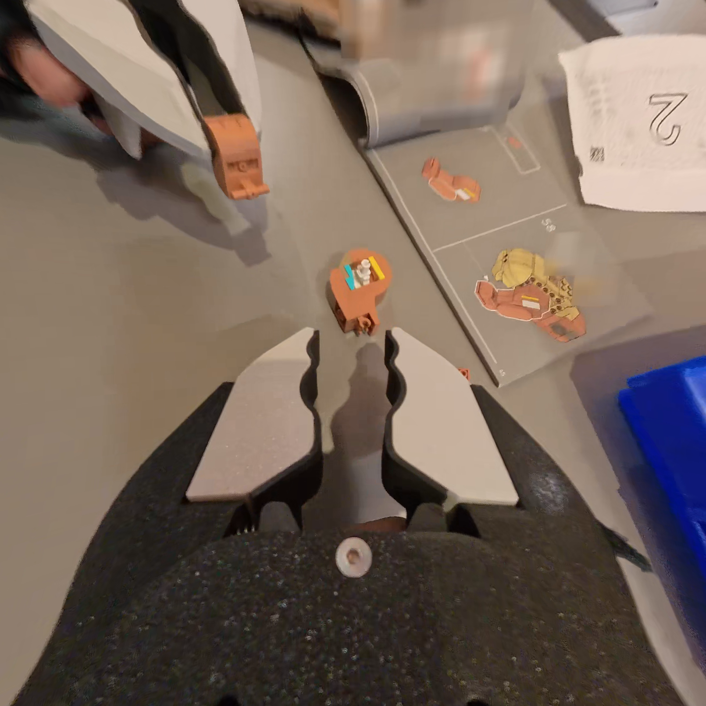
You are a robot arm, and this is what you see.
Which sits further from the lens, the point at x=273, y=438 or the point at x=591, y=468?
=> point at x=591, y=468
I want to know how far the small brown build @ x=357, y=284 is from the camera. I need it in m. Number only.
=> 0.171
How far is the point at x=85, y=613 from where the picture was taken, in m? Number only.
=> 0.046
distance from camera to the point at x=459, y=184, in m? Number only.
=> 0.213
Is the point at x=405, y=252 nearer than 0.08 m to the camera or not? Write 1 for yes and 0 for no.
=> 0
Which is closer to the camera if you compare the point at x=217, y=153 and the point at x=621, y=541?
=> point at x=217, y=153
